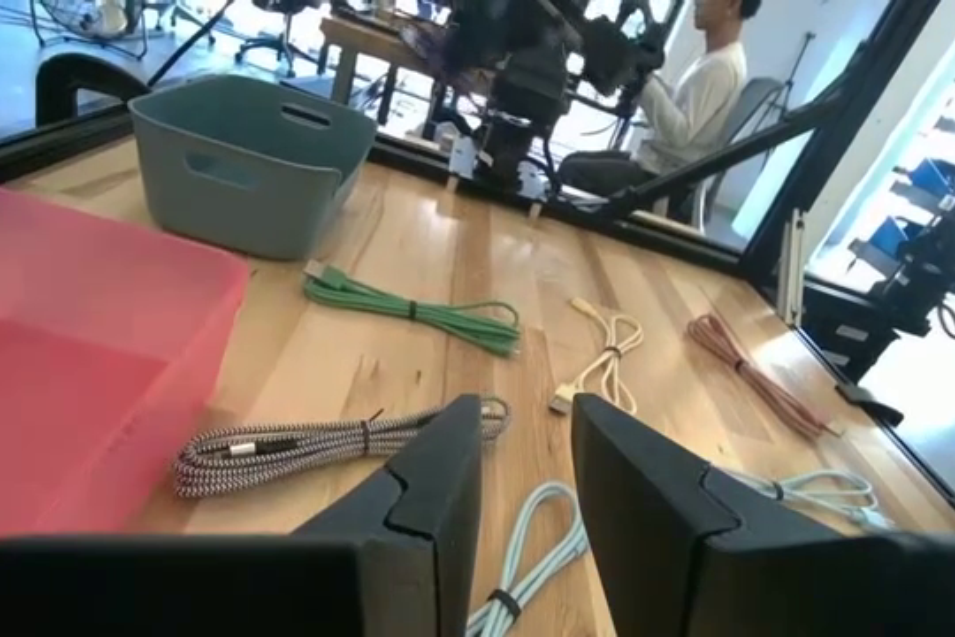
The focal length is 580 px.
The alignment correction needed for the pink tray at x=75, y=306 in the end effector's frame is 20.1 cm to the left and 2.8 cm down.
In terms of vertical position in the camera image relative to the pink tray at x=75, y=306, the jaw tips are further down.
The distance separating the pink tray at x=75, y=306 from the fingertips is 25.6 cm.
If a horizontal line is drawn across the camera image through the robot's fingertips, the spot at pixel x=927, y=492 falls below it.
